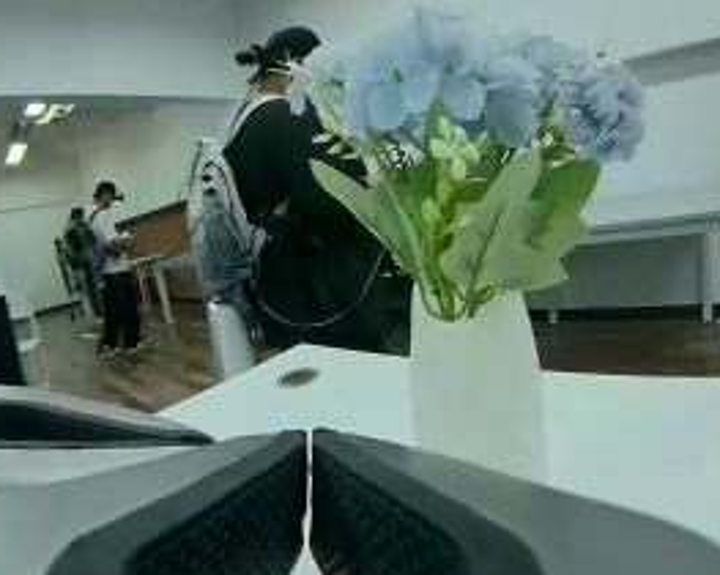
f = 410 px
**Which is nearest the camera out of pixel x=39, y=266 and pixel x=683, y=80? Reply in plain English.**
In this photo, of pixel x=39, y=266 and pixel x=683, y=80, the one closer to the camera is pixel x=683, y=80.

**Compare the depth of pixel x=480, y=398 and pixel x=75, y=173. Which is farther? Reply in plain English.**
Comparing pixel x=75, y=173 and pixel x=480, y=398, the more distant object is pixel x=75, y=173.

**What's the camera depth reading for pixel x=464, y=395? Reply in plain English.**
The distance between the lens and pixel x=464, y=395 is 0.19 m.

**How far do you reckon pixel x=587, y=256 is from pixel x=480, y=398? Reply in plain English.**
The direct distance between pixel x=587, y=256 and pixel x=480, y=398 works out to 2.54 m.

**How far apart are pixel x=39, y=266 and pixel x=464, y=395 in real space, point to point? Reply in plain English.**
The vector from pixel x=39, y=266 to pixel x=464, y=395 has a length of 6.94 m.

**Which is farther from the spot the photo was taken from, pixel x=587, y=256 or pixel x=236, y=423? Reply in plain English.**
Of pixel x=587, y=256 and pixel x=236, y=423, the camera is farther from pixel x=587, y=256.

